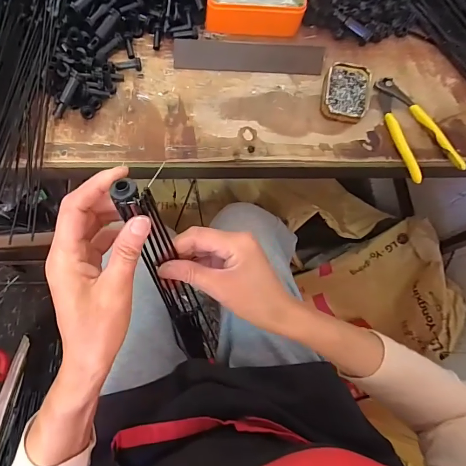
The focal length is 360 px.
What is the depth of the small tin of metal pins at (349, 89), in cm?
51.1
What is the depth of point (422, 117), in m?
0.485
